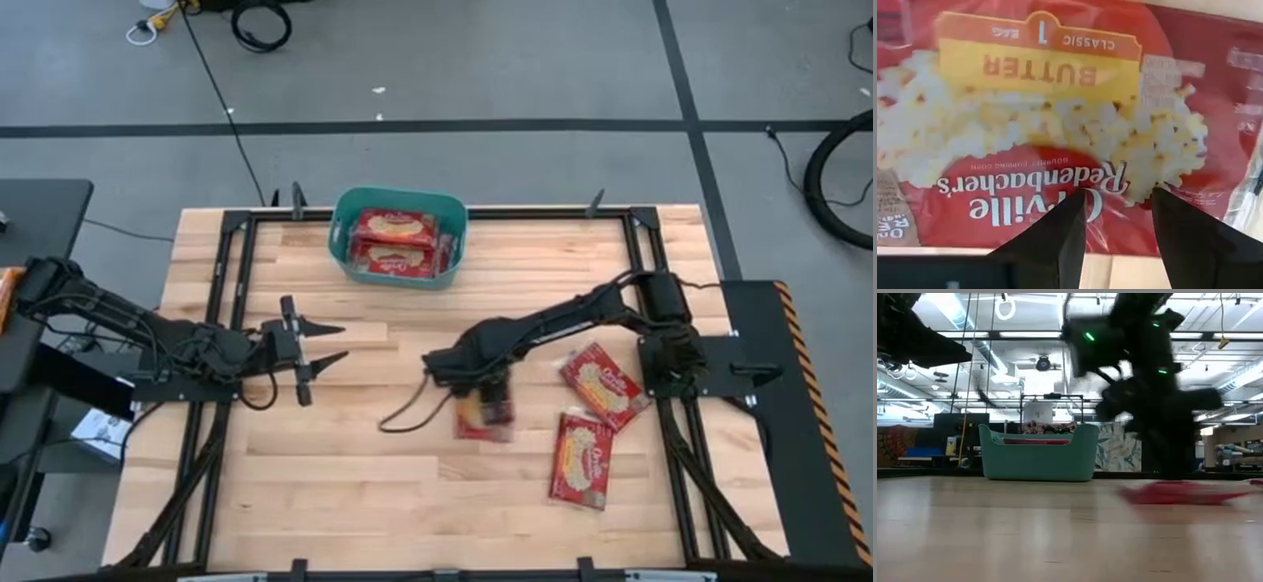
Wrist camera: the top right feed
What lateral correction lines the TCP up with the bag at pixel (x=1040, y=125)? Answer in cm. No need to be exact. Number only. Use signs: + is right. -3
